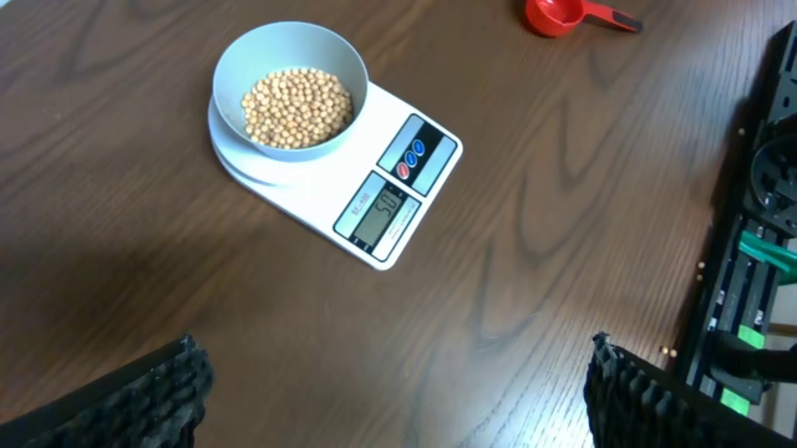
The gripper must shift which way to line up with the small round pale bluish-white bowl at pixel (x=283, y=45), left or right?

left

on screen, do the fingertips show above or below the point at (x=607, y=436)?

above

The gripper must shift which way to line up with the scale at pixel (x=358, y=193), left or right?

left

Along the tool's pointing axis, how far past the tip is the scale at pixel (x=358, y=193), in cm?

26.7 centimetres

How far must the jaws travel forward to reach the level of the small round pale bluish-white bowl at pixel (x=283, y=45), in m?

0.308 metres

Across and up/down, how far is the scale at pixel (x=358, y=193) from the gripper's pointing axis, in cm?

left 3.9 centimetres; down 6.2 centimetres

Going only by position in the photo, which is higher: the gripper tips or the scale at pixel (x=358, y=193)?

the scale at pixel (x=358, y=193)

